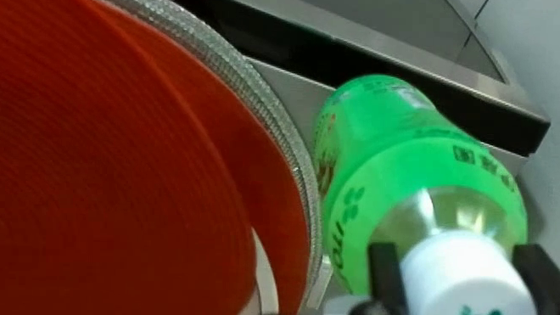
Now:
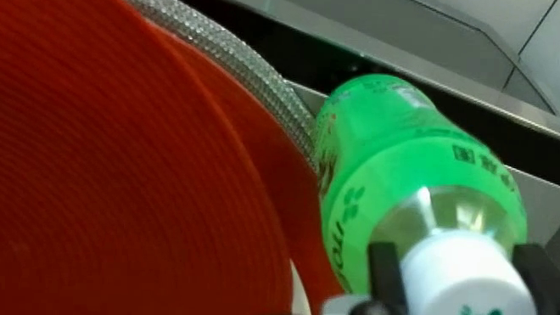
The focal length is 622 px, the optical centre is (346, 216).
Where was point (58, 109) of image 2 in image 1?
[27, 97]
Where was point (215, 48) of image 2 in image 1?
[176, 28]
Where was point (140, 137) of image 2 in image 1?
[106, 122]
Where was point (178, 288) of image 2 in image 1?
[149, 257]
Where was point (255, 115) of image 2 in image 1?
[217, 91]
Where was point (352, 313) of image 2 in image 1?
on the gripper
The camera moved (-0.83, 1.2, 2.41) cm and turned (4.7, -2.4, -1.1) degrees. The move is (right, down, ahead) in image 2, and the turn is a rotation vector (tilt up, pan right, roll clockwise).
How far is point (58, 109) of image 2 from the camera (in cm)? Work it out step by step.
Same point in image 1: (27, 97)
Lens distortion: small
Corrected for the turn = (27, 97) rotated by (-4.7, 2.4, 1.1) degrees = (65, 145)
Parallax in y = 145 - 109 = 36 px
Pixels from centre = 145 - 216 = -71 px
Depth = (focal length * move down - pixels from centre * move ahead) / parallax = (622 * 1.2 - (-71) * 2.41) / 36 = (746.4 - (-171.11)) / 36 = 917.51 / 36 = 25.5 cm
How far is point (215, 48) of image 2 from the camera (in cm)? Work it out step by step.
Same point in image 1: (176, 28)
Lens distortion: small
Corrected for the turn = (176, 28) rotated by (-4.7, 2.4, 1.1) degrees = (210, 81)
Parallax in y = 81 - 48 = 33 px
Pixels from centre = 81 - 216 = -135 px
Depth = (focal length * move down - pixels from centre * move ahead) / parallax = (622 * 1.2 - (-135) * 2.41) / 33 = (746.4 - (-325.35)) / 33 = 1071.75 / 33 = 32.5 cm
